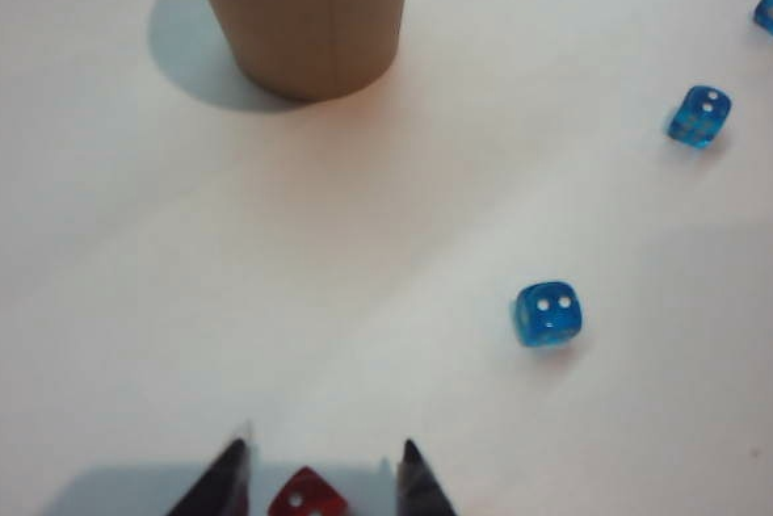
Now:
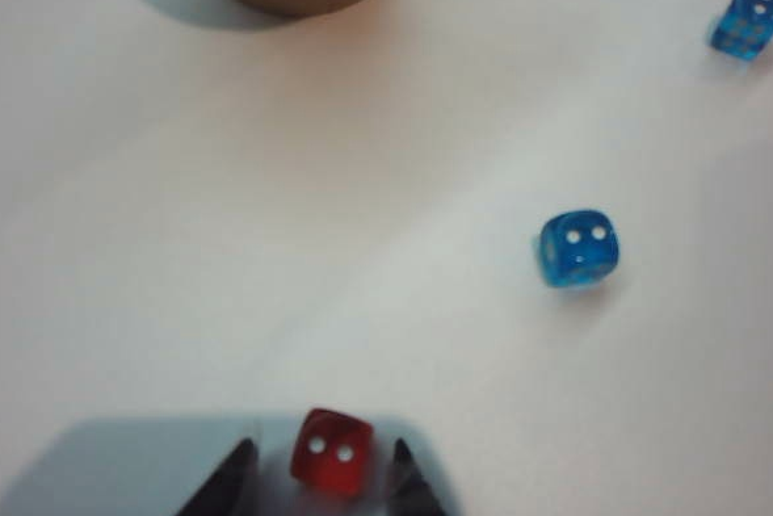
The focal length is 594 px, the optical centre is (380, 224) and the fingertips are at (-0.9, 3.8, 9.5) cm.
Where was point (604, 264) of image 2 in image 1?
[569, 329]
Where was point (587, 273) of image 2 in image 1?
[555, 336]
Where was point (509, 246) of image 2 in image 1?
[489, 309]
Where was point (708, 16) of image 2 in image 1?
[665, 109]
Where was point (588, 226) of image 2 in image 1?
[556, 296]
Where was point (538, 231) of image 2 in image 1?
[514, 297]
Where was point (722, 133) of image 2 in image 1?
[675, 213]
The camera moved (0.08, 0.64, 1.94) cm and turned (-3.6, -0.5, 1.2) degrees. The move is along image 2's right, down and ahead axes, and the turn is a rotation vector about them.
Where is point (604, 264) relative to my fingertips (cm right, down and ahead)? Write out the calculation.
Match in image 1: (569, 329)
Lens distortion: small
Without the rotation = (569, 329) rotated by (3.6, 0.5, -1.2) degrees = (575, 287)
Parallax in x = 575 − 604 = -29 px
Pixels from centre = 575 − 380 = 195 px
Depth = (focal length × move right − pixels from centre × move ahead) / parallax = (594 × 0.08 − 195 × 1.94) / (-29) = (47.52 − 378.3) / (-29) = -330.78 / (-29) = 11.4 cm
Right of the camera = (x − centre x) × depth / focal length = (604 − 380) × 11.4 / 594 = 4.3 cm
Down from the camera = (y − centre y) × depth / focal length = (264 − 224) × 11.4 / 594 = 0.8 cm
From the fingertips = (right, down, depth) − fingertips = (4.3, 0.8, 11.4) − (-0.9, 3.8, 9.5) = (5.2, -3.0, 1.9) cm
Between the fingers? no
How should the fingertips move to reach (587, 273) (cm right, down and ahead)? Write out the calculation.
Match in image 1: (555, 336)
Lens distortion: small
Without the rotation = (555, 336) rotated by (3.6, 0.5, -1.2) degrees = (561, 294)
Parallax in x = 561 − 587 = -26 px
Pixels from centre = 561 − 380 = 181 px
Depth = (focal length × move right − pixels from centre × move ahead) / parallax = (594 × 0.08 − 181 × 1.94) / (-26) = (47.52 − 351.14) / (-26) = -303.62 / (-26) = 11.7 cm
Right of the camera = (x − centre x) × depth / focal length = (587 − 380) × 11.7 / 594 = 4.1 cm
Down from the camera = (y − centre y) × depth / focal length = (273 − 224) × 11.7 / 594 = 1.0 cm
From the fingertips = (right, down, depth) − fingertips = (4.1, 1.0, 11.7) − (-0.9, 3.8, 9.5) = (5.0, -2.8, 2.2) cm
Between the fingers? no
